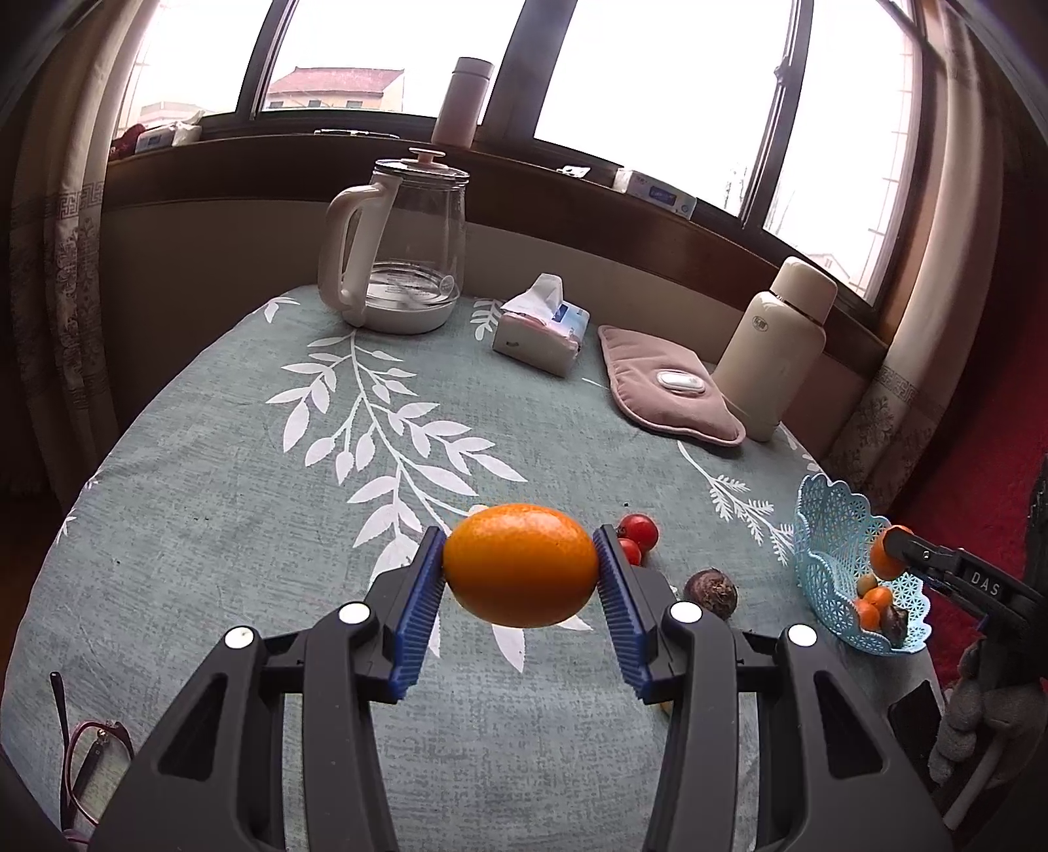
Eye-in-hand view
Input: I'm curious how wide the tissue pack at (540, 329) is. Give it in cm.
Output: That'd be about 9.9 centimetres.
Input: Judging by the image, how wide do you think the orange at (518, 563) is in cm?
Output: 4.3 centimetres
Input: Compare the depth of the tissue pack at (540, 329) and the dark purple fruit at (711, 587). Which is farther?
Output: The tissue pack is further.
